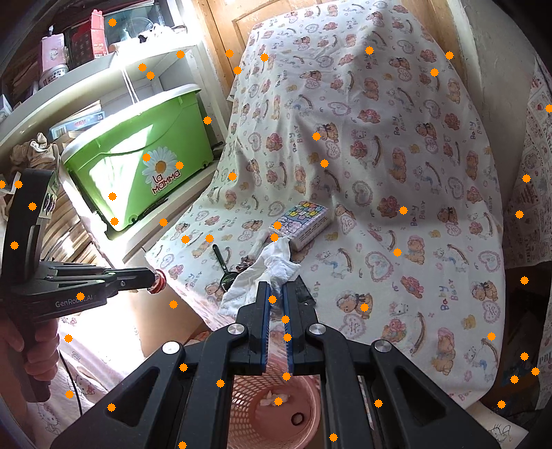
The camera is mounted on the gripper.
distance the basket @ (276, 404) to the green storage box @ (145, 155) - 73.9 cm.
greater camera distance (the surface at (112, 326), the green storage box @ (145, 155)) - The green storage box @ (145, 155).
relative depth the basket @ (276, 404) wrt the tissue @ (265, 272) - 28.3 cm.
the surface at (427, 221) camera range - 24.2 cm.
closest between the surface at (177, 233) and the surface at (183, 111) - The surface at (177, 233).
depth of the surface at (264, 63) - 34.0 cm.
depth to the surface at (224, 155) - 51.1 cm.
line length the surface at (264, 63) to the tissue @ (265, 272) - 43.0 cm.
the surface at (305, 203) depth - 30.4 cm.
